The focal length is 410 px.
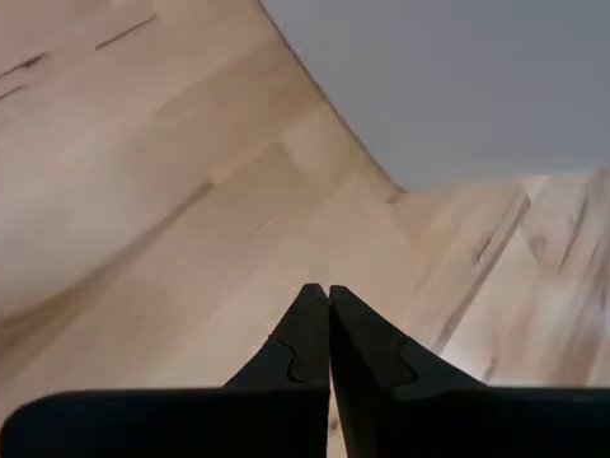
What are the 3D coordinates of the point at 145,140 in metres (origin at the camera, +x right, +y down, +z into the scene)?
(-0.070, -0.039, 0.178)

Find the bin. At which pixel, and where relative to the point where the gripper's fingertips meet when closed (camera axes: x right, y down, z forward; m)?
(492, 76), offset (0.074, -0.085, 0.069)

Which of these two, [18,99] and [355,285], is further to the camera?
[355,285]

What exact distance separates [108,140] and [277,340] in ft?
0.450

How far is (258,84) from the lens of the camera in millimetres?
214

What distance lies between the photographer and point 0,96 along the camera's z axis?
0.489 feet

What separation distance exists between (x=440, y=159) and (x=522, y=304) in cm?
17.8

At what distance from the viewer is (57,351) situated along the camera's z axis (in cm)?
15.2

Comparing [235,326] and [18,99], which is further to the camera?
[235,326]

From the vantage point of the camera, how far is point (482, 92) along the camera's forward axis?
0.610 feet

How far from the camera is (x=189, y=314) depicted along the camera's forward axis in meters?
0.182

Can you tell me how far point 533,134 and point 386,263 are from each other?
106mm

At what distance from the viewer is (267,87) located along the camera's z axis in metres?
0.217

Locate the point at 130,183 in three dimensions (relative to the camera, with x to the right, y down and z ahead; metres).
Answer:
(-0.075, -0.019, 0.173)

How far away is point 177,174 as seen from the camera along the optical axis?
18.5 centimetres

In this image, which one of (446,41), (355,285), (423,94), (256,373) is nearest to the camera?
(256,373)

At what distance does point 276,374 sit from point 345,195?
186 mm

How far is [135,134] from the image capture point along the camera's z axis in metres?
0.176
